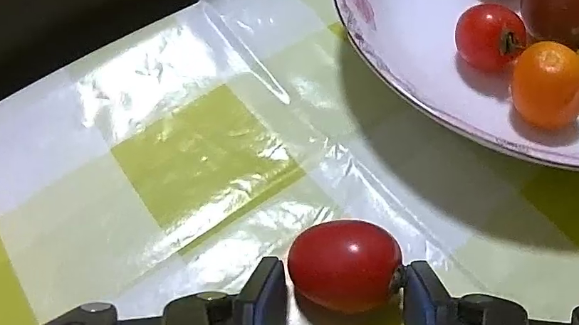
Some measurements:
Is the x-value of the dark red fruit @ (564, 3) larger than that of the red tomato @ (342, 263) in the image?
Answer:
yes
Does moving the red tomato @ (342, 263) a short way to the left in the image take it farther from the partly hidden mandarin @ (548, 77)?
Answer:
yes
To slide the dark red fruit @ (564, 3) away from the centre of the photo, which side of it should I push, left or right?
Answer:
left
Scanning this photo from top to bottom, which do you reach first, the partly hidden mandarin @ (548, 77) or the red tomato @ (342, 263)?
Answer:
the partly hidden mandarin
